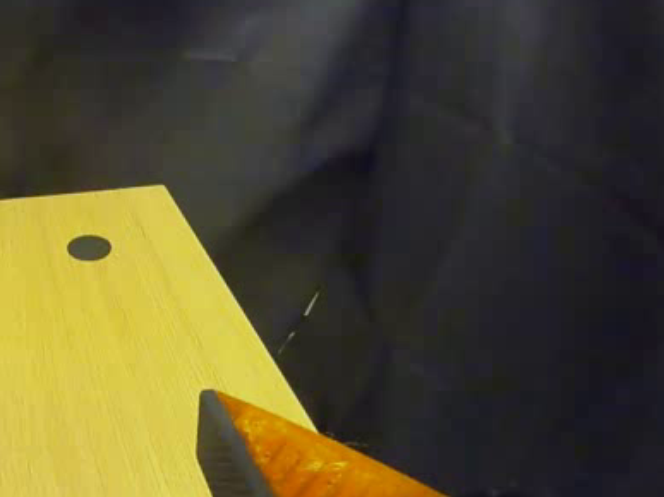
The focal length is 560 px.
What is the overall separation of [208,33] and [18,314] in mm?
496

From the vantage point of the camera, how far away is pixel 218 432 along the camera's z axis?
135 millimetres

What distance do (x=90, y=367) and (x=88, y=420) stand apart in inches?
2.79

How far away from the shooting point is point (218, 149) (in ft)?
2.699

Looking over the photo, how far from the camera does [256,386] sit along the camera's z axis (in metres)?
0.520

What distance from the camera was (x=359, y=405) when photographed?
0.991m

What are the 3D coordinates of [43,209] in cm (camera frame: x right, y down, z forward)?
(-39.5, -5.6, 68.2)

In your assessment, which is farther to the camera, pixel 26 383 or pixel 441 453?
pixel 441 453

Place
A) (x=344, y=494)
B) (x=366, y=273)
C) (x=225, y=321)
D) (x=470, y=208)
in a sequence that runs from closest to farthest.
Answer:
(x=344, y=494)
(x=225, y=321)
(x=470, y=208)
(x=366, y=273)

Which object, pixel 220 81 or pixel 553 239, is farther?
pixel 220 81

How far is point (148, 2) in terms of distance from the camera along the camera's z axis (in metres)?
0.625

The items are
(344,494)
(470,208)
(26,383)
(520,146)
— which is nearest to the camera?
(344,494)

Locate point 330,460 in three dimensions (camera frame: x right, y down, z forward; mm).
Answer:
(4, 56, 124)

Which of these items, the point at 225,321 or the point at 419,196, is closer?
the point at 225,321

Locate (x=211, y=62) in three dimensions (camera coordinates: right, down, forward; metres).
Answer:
(-0.159, -0.299, 0.731)

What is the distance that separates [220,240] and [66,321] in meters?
0.428

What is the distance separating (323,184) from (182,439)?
1.925ft

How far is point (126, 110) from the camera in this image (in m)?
0.706

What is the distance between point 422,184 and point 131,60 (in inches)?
18.44

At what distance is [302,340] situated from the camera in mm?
1158

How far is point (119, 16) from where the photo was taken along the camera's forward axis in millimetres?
615

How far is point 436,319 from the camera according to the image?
0.823 metres

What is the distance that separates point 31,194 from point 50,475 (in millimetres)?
506
